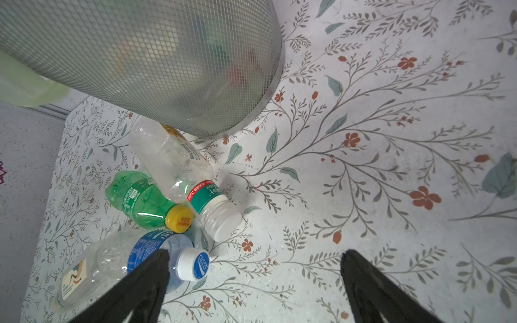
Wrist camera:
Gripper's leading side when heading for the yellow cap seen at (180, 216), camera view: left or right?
left
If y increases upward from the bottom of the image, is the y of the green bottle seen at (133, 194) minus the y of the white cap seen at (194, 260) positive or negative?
positive
